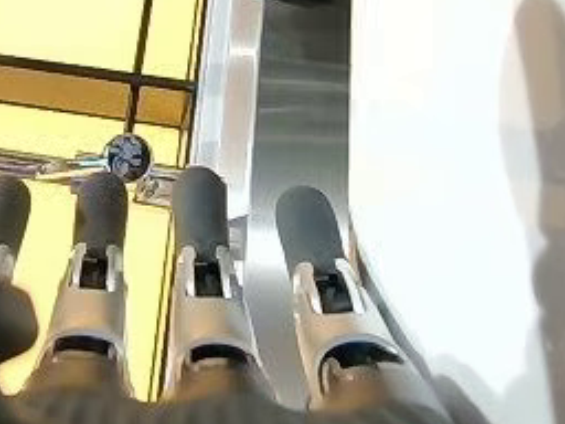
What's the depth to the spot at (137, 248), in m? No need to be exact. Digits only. 0.68
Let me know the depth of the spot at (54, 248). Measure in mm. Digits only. 667
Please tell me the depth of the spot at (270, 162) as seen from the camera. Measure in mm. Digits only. 562
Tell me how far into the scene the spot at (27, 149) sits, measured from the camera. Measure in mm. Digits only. 672
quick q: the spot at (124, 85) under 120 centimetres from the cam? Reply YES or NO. YES
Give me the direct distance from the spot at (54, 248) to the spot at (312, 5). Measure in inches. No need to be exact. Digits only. 13
